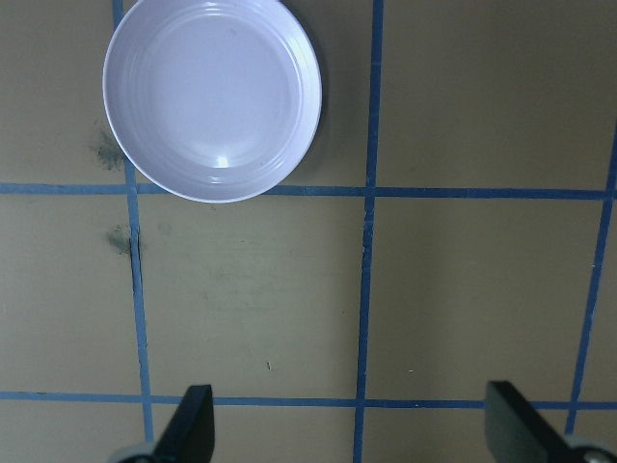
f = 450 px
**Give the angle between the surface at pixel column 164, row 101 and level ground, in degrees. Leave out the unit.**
5

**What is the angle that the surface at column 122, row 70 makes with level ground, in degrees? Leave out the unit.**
35

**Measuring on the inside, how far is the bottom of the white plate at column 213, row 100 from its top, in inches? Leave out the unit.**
0.9

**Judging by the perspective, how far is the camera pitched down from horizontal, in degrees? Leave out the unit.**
77

